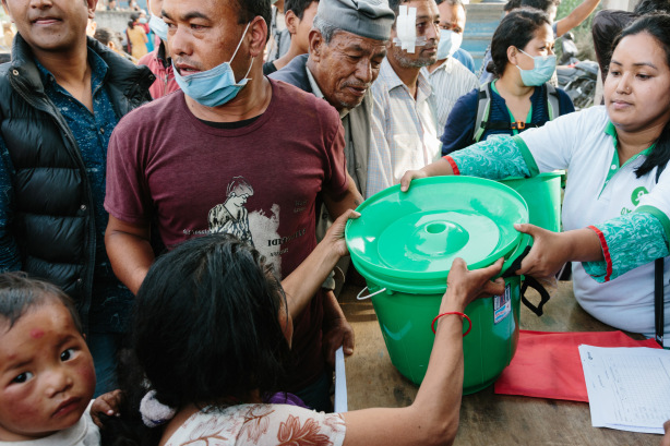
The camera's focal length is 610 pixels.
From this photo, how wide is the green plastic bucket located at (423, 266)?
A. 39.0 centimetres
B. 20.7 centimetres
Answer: A
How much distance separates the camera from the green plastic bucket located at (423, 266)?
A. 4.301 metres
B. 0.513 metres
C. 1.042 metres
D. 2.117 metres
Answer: C
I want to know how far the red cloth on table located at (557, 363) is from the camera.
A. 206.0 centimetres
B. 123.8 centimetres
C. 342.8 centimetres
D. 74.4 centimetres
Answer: B
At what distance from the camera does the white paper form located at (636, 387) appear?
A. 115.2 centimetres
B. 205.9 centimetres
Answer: A
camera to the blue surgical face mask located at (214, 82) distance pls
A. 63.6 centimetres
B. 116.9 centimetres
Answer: B
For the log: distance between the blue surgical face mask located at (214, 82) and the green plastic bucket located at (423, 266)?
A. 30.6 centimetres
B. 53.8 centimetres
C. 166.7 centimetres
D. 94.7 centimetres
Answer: B
